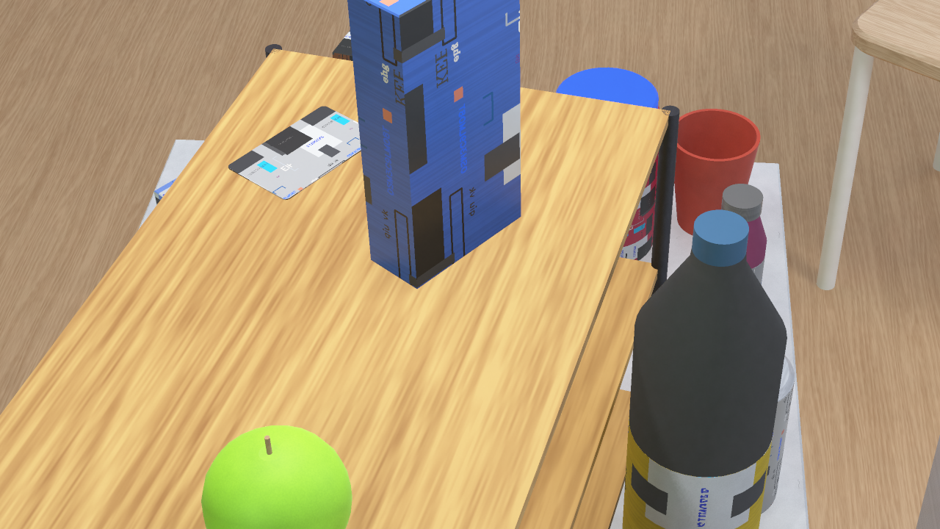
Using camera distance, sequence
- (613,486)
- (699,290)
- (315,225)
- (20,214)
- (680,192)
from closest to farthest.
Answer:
(699,290), (315,225), (613,486), (680,192), (20,214)

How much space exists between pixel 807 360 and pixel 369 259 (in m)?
1.46

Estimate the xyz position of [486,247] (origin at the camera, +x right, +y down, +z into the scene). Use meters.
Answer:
(0.010, -0.010, 0.893)

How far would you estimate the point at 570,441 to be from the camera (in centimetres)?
95.3

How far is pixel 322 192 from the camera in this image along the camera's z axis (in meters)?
0.94

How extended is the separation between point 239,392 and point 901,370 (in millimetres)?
1594

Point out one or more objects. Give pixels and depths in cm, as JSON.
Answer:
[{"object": "cup", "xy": [707, 174], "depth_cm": 125.8}, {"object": "card", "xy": [301, 153], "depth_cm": 96.6}]

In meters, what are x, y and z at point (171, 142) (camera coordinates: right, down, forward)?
(-0.524, -0.215, 2.686)

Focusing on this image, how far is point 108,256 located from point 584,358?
1591 mm

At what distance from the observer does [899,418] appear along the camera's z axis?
2143 mm

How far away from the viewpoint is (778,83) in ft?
9.10

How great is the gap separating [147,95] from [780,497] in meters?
1.95

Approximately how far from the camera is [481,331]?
838 millimetres

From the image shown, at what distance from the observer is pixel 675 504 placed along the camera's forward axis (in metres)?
0.93

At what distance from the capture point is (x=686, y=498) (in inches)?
36.30

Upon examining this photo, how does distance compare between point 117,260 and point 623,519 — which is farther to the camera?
point 623,519

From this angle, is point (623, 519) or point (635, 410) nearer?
point (635, 410)

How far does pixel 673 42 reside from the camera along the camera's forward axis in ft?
9.47
